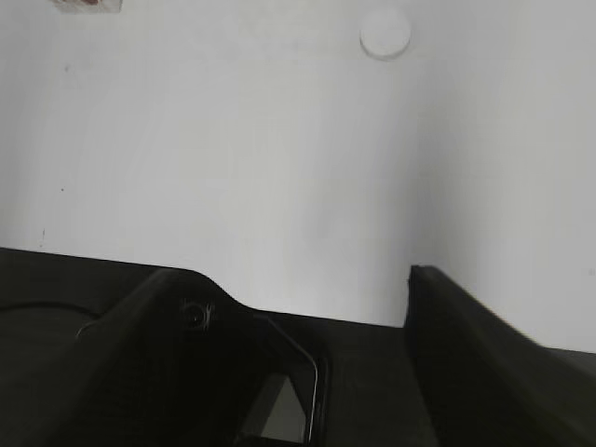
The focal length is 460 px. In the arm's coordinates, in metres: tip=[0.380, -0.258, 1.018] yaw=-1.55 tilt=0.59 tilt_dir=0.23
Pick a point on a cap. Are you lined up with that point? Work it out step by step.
Cap: pixel (386, 33)
Going straight down, the gripper lands at: (332, 283)
Error right in the picture ≈ 0.047 m
Error up in the picture ≈ 0.198 m
Picture right, in the arm's axes = (cos(yaw), sin(yaw)) = (cos(-1.55), sin(-1.55)) = (0.021, -1.000)
Picture up, in the arm's axes = (-sin(yaw), cos(yaw)) = (1.000, 0.021)
Move = error right · picture right + error up · picture up = 0.047 · (0.021, -1.000) + 0.198 · (1.000, 0.021) = (0.199, -0.043) m
New position = tip + move = (0.380, -0.258) + (0.199, -0.043) = (0.579, -0.301) m
Length of the move = √(0.199² + (-0.043)²) = 0.204 m
Lined up (within 0.02 m)? 0.204 ≥ 0.02, so no
